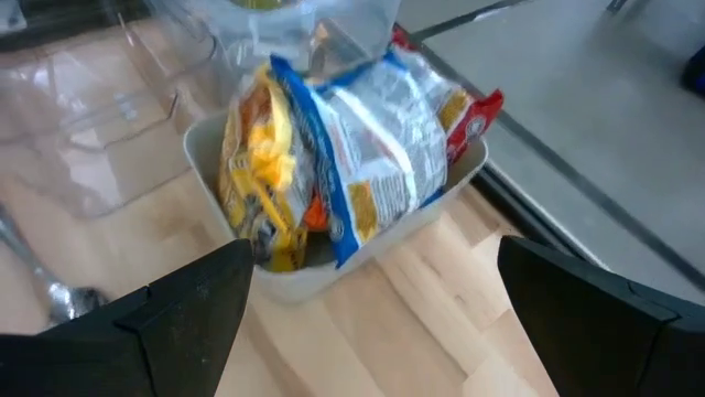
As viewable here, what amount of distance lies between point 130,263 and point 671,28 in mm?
3127

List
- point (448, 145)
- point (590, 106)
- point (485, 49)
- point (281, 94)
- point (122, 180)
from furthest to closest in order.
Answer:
1. point (485, 49)
2. point (590, 106)
3. point (122, 180)
4. point (448, 145)
5. point (281, 94)

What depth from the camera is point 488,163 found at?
1.145 feet

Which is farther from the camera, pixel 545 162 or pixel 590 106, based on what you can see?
pixel 590 106

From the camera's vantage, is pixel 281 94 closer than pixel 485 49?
Yes

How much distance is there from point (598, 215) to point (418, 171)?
4.901ft

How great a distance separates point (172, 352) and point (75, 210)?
0.30 metres

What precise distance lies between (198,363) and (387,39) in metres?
0.28

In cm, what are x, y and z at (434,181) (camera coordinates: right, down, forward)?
(5.8, -1.0, 24.9)

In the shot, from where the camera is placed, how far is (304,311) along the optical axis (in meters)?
0.27

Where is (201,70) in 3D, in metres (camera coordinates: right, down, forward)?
(-0.167, -0.140, 0.398)

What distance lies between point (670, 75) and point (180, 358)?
269.1 centimetres

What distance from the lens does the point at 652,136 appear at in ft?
5.50

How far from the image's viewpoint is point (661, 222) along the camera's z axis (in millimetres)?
1404

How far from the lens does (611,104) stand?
5.847 feet

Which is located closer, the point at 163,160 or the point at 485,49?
the point at 163,160

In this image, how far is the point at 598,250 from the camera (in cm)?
130.5

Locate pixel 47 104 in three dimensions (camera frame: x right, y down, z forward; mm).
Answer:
(-300, -90, 352)

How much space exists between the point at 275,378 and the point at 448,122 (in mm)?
216

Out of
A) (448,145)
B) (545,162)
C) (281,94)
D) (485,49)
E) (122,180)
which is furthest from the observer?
(485,49)

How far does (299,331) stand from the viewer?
0.26 metres

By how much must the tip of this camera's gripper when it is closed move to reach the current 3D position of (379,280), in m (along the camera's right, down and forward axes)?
(0.013, 0.050, 0.180)

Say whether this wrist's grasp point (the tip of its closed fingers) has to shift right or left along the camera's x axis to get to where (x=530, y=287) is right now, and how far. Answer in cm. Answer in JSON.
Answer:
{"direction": "right", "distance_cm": 3.6}

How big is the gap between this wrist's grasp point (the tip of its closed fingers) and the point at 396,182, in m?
0.12

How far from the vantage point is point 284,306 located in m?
0.27

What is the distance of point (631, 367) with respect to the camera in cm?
6.3

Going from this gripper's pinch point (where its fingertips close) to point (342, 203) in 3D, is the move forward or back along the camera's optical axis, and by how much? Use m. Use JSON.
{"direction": "forward", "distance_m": 0.101}
